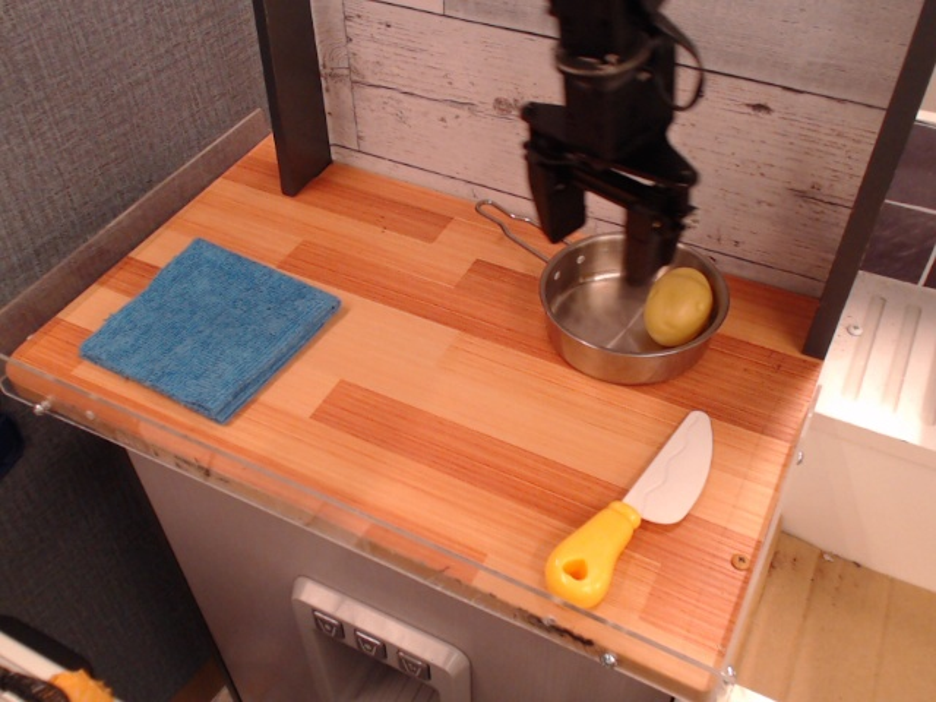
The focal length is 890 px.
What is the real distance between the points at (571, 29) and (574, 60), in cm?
1.2
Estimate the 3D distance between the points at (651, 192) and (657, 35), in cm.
6.6
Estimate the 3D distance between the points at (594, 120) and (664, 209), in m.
0.05
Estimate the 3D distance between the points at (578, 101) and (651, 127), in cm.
3.9
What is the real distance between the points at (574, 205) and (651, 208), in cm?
7.7
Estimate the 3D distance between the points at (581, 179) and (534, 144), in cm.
3.1
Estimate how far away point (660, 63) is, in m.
0.39
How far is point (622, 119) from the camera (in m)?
0.39
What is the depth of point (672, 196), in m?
0.40
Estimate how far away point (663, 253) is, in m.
0.43
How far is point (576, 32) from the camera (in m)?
0.36
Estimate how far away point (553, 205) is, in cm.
45.1
